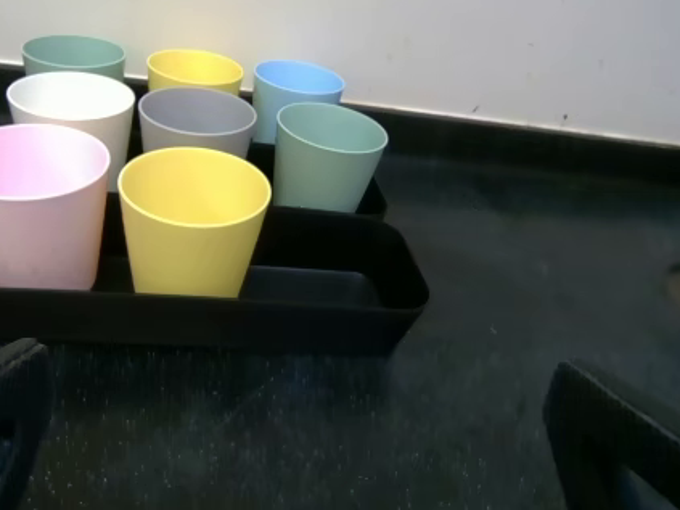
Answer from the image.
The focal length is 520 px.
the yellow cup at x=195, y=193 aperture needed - 6.6cm
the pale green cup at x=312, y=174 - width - 6.3cm
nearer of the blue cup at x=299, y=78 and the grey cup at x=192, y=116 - the grey cup
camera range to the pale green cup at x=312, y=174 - 32.8cm
